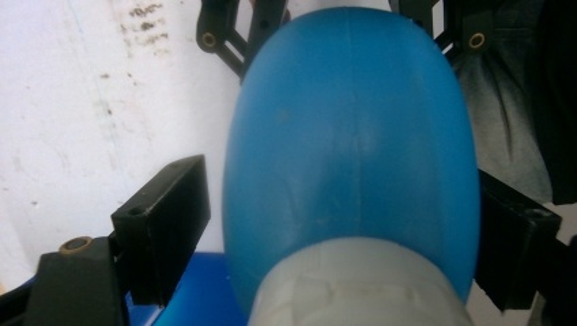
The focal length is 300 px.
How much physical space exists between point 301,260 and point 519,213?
0.057m

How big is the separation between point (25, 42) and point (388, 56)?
12.75 inches

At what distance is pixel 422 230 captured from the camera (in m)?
0.062

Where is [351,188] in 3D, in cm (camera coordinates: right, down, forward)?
(1.3, 0.5, 6.1)

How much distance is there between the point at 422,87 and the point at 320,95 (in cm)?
2.2

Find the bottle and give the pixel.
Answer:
[347,129]

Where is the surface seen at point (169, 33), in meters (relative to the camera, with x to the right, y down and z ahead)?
(-0.097, -0.106, 0.240)

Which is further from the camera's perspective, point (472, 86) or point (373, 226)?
point (472, 86)

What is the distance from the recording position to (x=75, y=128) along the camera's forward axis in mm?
279

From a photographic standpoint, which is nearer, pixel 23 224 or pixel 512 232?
pixel 512 232

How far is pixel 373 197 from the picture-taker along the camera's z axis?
0.062 metres

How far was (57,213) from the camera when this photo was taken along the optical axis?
0.318 m

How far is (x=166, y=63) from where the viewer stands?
0.815 feet

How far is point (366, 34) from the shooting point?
69 mm

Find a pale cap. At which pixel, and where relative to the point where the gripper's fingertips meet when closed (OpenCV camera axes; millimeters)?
(354,288), offset (1, 19, -62)

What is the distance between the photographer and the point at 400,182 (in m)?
0.062

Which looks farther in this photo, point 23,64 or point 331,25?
point 23,64

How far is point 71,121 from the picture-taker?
277mm
